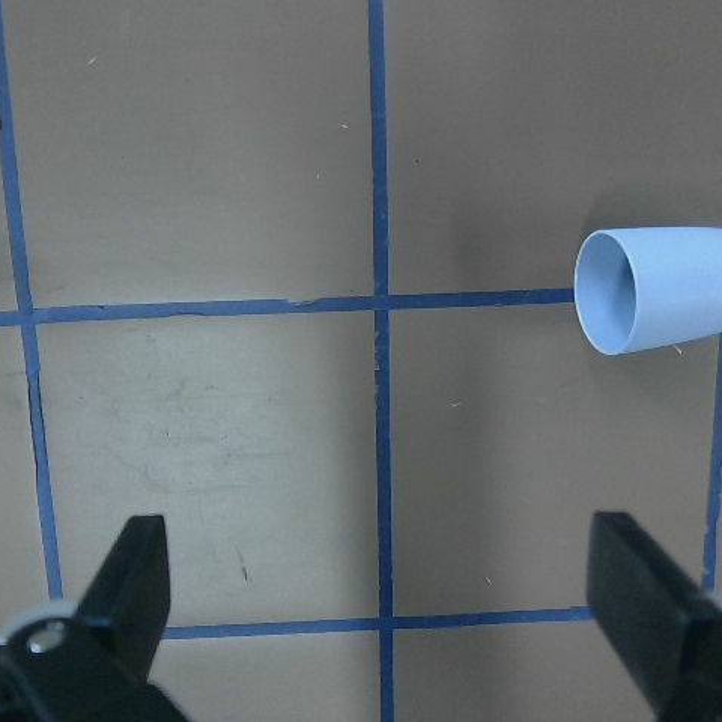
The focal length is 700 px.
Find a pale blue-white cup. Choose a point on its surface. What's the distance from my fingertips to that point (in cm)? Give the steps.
Where the fingertips would meet: at (377, 529), depth ≈ 15.9 cm
Pale blue-white cup: at (653, 286), depth ≈ 40.3 cm
Forward = object depth - fingertip depth = 40.3 - 15.9 = 24.4 cm
Right of the fingertips ≈ 17.6 cm
Down from the fingertips ≈ -8.0 cm
Straight-line distance = √(forward² + right² + down²) = √(24.4² + 17.6² + (-8.0)²) = 31.1 cm
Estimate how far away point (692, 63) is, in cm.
45.4
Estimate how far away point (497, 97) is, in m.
0.455
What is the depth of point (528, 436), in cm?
49.7
